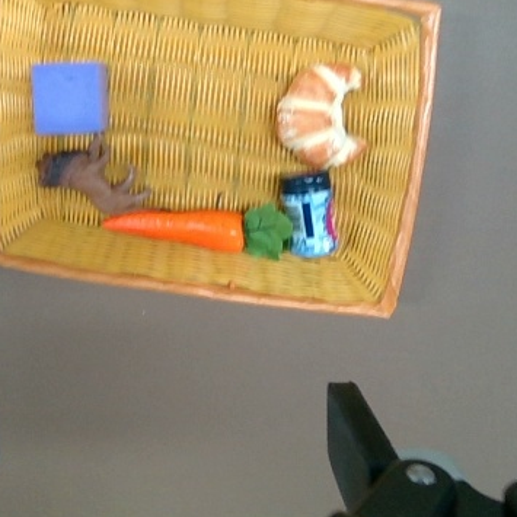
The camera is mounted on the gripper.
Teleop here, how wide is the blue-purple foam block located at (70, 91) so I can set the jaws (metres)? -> Just about 0.067 m.
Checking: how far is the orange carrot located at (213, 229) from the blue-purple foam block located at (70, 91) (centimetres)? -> roughly 18.7 cm
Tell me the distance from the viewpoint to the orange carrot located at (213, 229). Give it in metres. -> Estimated at 0.551 m.
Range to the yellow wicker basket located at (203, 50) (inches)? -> I'd say 21.5 in.
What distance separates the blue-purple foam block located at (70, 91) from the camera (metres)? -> Roughly 0.500 m.
